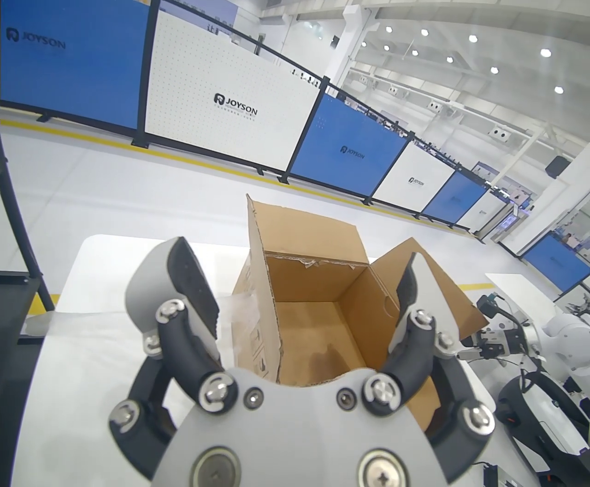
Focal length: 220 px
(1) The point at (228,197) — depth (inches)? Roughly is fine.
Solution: approx. 79 in
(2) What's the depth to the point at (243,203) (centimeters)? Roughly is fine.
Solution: approx. 204 cm
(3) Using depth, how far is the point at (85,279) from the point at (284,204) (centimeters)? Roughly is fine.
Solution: approx. 205 cm
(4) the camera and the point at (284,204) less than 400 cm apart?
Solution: yes
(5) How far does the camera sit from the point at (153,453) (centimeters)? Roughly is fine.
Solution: approx. 6 cm
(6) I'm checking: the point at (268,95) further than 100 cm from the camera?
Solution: yes
